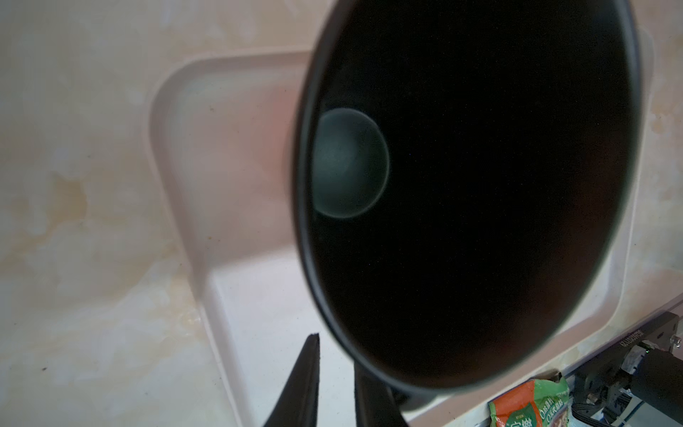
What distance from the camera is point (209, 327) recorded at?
13.4cm

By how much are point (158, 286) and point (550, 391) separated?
0.381 meters

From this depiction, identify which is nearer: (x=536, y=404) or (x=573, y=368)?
(x=536, y=404)

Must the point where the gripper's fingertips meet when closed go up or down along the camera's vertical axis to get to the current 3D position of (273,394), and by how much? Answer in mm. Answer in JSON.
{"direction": "down", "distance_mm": 62}

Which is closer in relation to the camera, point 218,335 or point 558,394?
point 218,335

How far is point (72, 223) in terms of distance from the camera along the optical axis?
110 millimetres

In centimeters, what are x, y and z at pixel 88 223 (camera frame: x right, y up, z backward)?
(-11.6, -0.6, -11.1)

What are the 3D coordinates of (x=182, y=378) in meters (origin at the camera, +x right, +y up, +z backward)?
(-0.089, -0.091, -0.138)

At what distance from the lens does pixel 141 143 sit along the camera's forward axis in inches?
4.43

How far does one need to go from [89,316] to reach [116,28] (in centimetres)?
12.7

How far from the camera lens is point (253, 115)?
0.123 metres

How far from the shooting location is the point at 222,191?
12.5 cm

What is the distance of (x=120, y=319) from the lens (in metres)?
0.122

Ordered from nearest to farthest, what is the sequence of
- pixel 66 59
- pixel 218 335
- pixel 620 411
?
1. pixel 66 59
2. pixel 218 335
3. pixel 620 411

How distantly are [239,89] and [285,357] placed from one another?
0.149 m

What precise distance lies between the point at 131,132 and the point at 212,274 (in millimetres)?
74

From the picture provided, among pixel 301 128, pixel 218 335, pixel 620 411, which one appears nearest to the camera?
pixel 301 128

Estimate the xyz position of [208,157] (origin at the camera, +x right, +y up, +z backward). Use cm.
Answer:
(-6.4, 2.4, -12.0)

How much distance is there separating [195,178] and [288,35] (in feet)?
0.275

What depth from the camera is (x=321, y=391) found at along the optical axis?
0.167 meters

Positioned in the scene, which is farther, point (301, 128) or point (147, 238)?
point (147, 238)

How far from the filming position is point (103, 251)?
0.378ft

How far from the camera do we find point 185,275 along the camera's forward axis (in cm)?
12.8

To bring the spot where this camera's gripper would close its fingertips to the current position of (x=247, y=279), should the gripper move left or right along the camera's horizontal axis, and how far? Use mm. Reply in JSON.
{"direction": "left", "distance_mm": 51}

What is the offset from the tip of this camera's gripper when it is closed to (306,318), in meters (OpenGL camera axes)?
(-0.019, -0.015, -0.060)

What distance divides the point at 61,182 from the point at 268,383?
0.147 metres

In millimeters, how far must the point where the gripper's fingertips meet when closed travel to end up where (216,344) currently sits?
83
